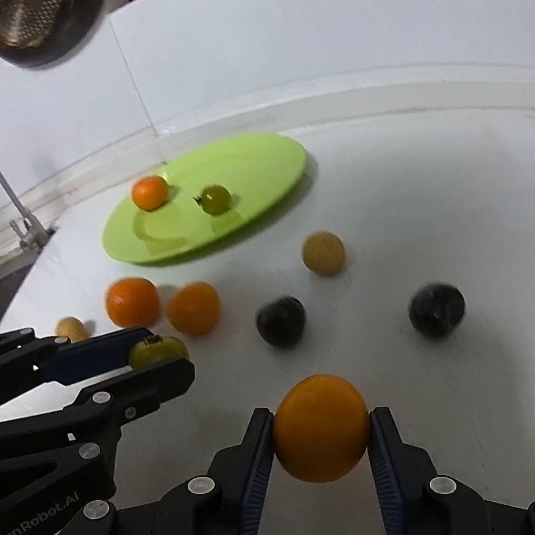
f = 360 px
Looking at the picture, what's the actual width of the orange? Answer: roughly 2.9 centimetres
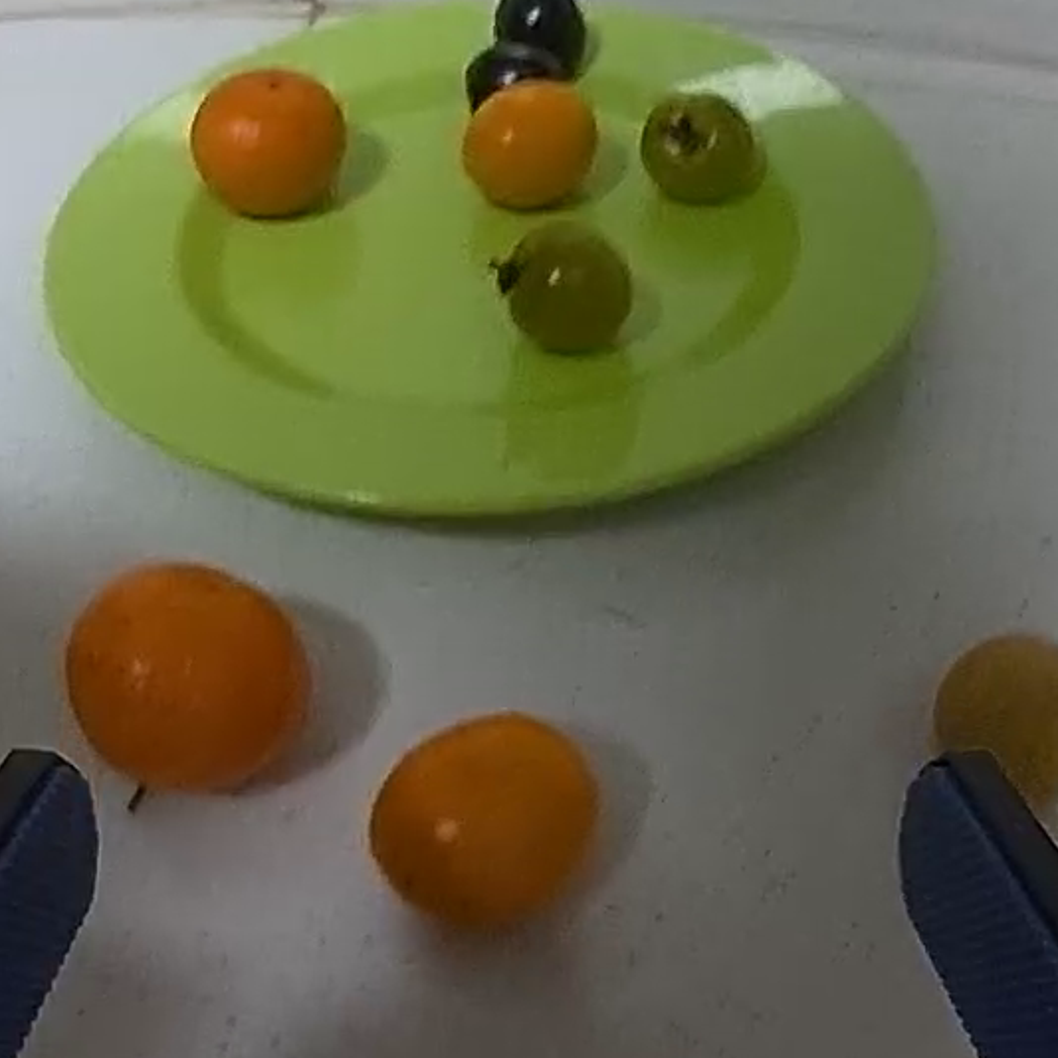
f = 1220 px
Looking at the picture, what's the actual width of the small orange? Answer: roughly 3.4 centimetres
